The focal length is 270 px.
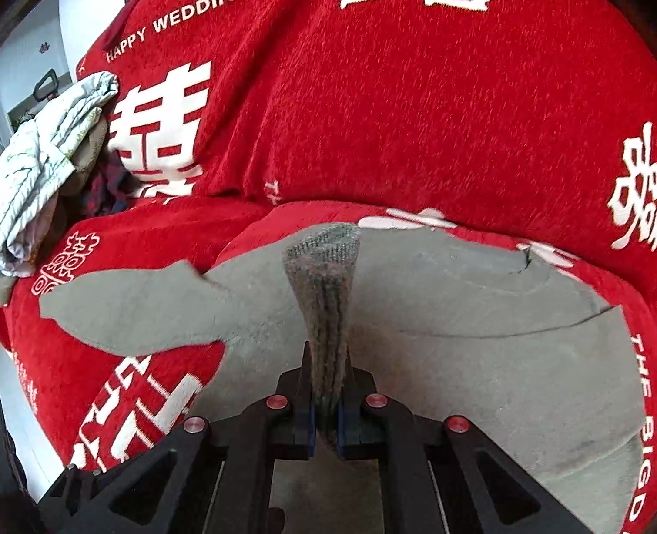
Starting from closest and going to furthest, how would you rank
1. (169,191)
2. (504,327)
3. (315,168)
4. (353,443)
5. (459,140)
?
(353,443) → (504,327) → (459,140) → (315,168) → (169,191)

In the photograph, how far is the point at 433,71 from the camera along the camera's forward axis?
221 mm

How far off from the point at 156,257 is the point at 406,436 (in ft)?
1.236

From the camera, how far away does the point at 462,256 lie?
268mm

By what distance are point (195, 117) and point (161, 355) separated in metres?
0.379

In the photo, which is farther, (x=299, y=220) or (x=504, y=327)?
(x=299, y=220)

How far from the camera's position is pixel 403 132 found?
273 mm

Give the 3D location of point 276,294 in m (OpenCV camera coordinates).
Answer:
(-0.046, 0.024, 0.233)

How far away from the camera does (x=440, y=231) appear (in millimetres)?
304

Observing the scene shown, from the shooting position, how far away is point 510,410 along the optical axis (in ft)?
0.461

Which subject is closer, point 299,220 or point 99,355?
point 99,355

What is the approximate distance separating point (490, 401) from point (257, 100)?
17.82 inches

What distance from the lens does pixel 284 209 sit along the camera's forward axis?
1.315 ft

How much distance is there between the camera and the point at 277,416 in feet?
0.232

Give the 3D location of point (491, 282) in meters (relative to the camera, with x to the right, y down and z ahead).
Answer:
(0.166, 0.014, 0.237)

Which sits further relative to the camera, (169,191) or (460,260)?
(169,191)

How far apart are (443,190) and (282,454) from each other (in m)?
0.322

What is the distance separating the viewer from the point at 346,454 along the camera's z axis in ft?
0.209

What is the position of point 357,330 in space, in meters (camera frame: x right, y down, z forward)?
(0.023, 0.050, 0.206)

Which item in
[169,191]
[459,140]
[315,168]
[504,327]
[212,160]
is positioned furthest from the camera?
[169,191]

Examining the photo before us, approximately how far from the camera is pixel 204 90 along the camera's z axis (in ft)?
1.111

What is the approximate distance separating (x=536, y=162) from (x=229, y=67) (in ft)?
1.399

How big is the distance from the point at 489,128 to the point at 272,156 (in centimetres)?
29.7
